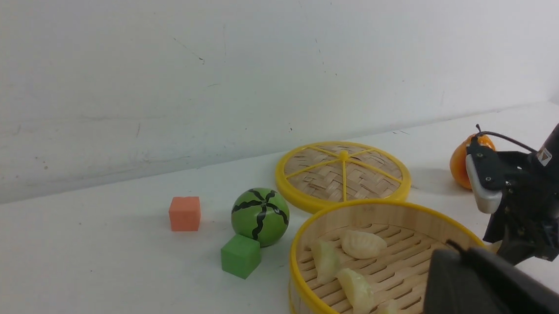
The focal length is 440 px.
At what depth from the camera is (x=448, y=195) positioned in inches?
26.85

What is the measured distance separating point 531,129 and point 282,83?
0.526 meters

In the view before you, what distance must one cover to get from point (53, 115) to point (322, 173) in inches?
16.17

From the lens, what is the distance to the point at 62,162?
70.2cm

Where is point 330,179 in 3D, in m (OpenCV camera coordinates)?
(0.079, 0.035, 0.675)

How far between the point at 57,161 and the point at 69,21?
0.712 ft

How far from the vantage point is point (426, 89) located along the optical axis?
899 millimetres

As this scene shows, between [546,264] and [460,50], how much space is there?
48.3cm

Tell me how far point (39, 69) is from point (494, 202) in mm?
613

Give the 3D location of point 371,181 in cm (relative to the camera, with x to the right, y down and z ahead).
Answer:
(14.0, 3.8, 67.3)

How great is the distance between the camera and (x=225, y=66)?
0.725 metres

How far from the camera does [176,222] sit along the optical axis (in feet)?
1.960

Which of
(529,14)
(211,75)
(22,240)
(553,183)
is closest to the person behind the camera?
(553,183)

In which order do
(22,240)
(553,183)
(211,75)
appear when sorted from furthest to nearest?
(211,75)
(22,240)
(553,183)

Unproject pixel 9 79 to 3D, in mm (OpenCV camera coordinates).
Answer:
(-372, -107, 623)

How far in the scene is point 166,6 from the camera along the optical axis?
2.132 feet

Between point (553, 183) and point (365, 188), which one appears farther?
point (365, 188)

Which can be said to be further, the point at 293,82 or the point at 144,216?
the point at 293,82

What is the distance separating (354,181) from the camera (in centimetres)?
67.2

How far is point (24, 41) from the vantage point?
0.608 meters

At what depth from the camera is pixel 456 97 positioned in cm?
93.8

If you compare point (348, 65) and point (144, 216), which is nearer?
point (144, 216)

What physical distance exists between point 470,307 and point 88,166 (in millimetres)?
719
